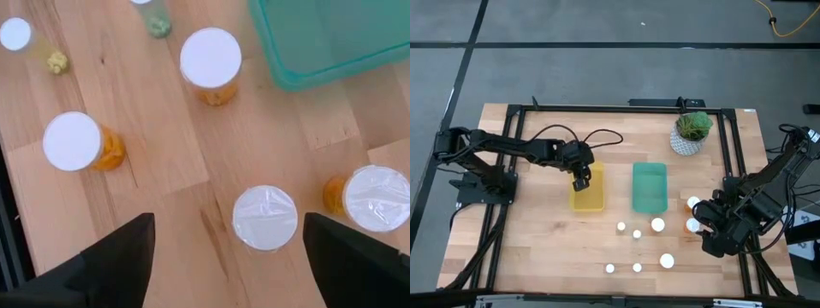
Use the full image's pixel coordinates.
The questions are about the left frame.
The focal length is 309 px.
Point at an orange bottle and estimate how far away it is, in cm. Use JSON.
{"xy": [371, 198], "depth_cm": 20.4}
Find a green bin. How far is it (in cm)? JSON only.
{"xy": [352, 33], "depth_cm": 27.8}
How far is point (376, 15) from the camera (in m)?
0.277
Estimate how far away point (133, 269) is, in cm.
8.0
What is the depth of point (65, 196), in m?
0.293
